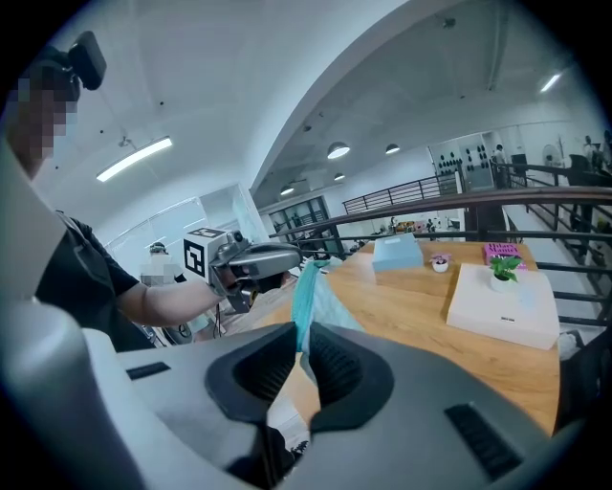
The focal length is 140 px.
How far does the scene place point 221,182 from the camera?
8.337ft

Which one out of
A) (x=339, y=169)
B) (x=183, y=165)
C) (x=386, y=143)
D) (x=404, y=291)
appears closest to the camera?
(x=404, y=291)

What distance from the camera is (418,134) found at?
329.9cm

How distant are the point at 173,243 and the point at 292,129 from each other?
2784 mm

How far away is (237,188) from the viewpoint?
2801 millimetres

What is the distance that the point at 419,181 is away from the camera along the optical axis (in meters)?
4.286

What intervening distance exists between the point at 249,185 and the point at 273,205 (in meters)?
2.621

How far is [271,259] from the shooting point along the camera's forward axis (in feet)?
0.648

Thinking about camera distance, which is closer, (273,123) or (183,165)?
(273,123)

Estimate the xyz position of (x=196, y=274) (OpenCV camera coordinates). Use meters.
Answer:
(-0.174, 0.036, 0.199)

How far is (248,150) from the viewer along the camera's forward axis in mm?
2159

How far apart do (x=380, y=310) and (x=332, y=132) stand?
16.161 ft

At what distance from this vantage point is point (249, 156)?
7.361 ft

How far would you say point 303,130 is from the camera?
2.588 metres

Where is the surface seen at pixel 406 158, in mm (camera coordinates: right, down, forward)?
(3820, -3505, 4245)

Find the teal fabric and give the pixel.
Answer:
(309, 293)

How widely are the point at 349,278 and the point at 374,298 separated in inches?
8.72

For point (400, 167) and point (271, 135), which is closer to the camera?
point (271, 135)
